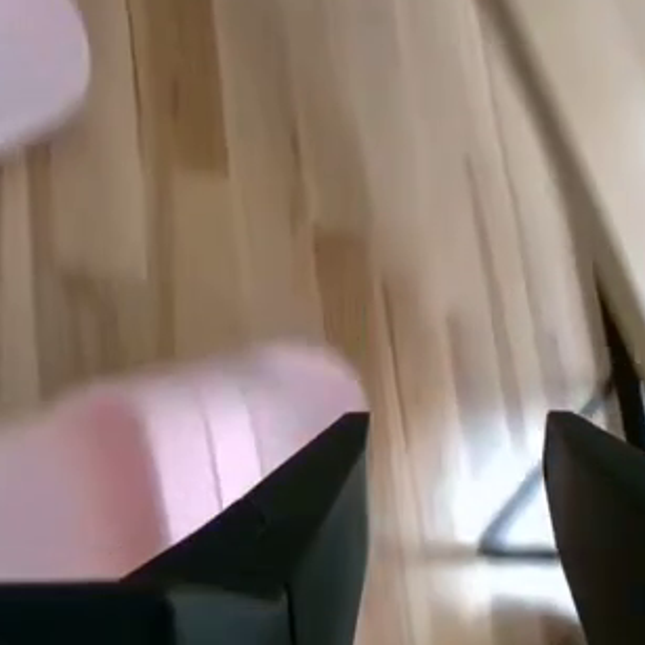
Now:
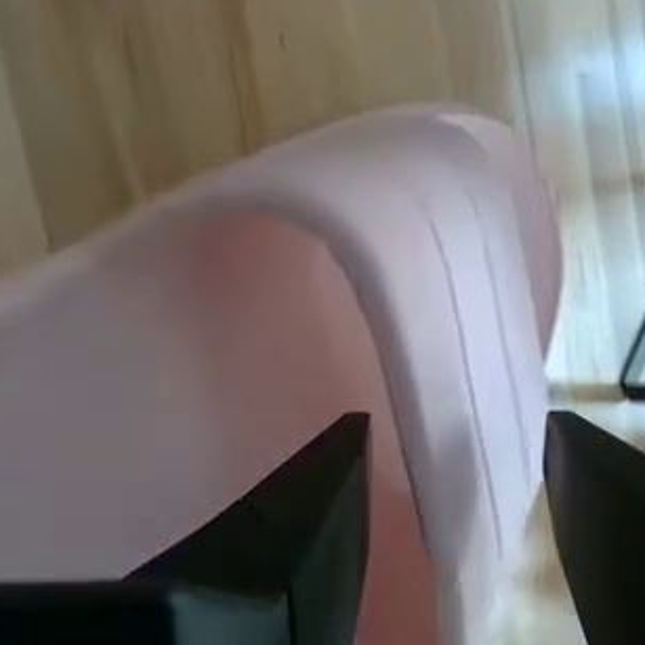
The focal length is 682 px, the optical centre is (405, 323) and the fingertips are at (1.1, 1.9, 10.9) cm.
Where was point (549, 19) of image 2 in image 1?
[421, 279]
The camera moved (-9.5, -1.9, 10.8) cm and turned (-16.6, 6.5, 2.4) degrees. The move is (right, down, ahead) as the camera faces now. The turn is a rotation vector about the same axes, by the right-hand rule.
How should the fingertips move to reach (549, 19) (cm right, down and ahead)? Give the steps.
Match in image 1: (421, 279)
Lens distortion: small
With the camera's turn undone = (421, 279) rotated by (16.6, -6.5, -2.4) degrees = (335, 71)
Parallax in x = 335 - 549 = -214 px
Pixels from centre = 335 - 405 = -70 px
Depth = (focal length · move right - pixels from centre · move ahead) / parallax = (682 · (-9.5) - (-70) · 10.8) / (-214) = (-6479 - (-756)) / (-214) = -5723 / (-214) = 26.7 cm
Right of the camera = (x - centre x) · depth / focal length = (549 - 405) · 26.7 / 682 = 5.6 cm
Down from the camera = (y - centre y) · depth / focal length = (19 - 323) · 26.7 / 682 = -11.9 cm
Offset = (right, down, depth) - fingertips = (5.6, -11.9, 26.7) - (1.1, 1.9, 10.9) = (4.5, -13.8, 15.8) cm
Is that point where the fingertips would close? no
